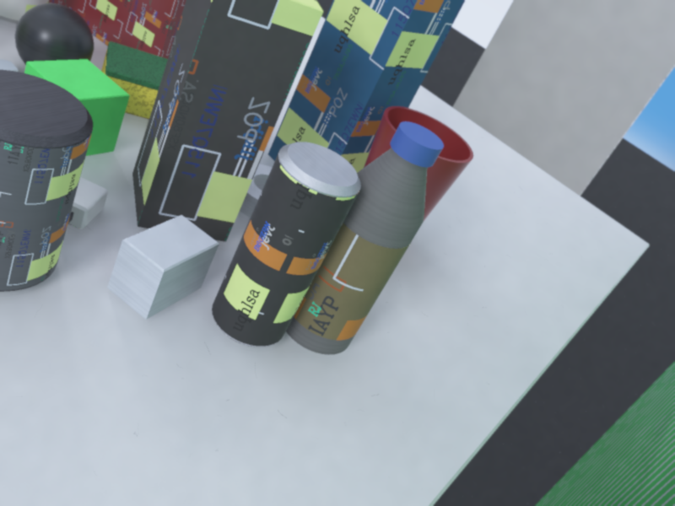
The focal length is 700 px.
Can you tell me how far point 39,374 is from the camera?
38.3 centimetres

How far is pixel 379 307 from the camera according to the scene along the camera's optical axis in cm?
56.7

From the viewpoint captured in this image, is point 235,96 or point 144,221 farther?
point 144,221

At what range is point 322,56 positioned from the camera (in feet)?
2.051

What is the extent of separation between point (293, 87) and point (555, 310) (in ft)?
1.334

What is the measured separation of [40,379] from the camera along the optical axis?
0.381 metres

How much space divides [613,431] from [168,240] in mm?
788

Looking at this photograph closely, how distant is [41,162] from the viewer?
36.7cm

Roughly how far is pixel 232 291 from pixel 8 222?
0.447ft

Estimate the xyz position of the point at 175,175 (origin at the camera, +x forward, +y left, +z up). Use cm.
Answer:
(49.8, 11.5, 5.5)

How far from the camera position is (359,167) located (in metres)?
0.665

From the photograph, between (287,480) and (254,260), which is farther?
(254,260)

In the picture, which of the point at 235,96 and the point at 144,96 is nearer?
the point at 235,96

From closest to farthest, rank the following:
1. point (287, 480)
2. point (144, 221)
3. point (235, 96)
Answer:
point (287, 480), point (235, 96), point (144, 221)

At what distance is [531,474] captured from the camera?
5.457 ft

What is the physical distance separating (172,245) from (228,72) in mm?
118

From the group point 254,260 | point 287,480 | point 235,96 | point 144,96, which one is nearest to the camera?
point 287,480

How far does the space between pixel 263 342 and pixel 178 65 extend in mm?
197

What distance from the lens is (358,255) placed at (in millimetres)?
446

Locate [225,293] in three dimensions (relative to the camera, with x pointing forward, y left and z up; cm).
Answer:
(45.5, 7.2, -2.6)

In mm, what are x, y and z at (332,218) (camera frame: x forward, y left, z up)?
(413, 3, 20)

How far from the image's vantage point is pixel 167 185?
501mm

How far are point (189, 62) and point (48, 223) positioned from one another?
137 mm
